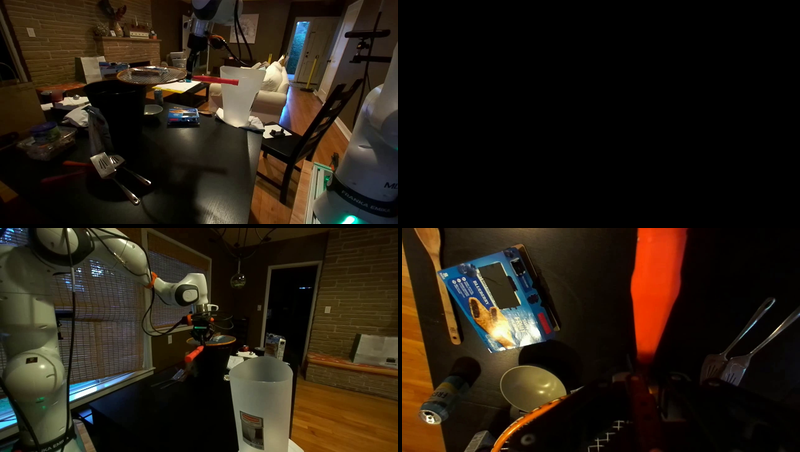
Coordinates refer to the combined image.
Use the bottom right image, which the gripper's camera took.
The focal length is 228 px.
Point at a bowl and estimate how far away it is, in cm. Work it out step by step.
Position in the image: (534, 388)
Edges: (504, 398), (554, 374)
Apparent size = √((554 − 504)² + (398 − 374)²) = 55 px
Physical size ≈ 14.9 cm
Depth = focal length × physical size ÷ apparent size = 228 × 14.9 ÷ 55 = 61.8 cm
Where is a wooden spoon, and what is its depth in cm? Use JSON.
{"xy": [442, 290], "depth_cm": 49.1}
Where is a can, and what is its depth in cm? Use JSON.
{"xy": [445, 399], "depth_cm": 57.1}
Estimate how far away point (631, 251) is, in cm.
43.6
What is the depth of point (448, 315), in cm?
52.3
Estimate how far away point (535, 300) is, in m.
0.469
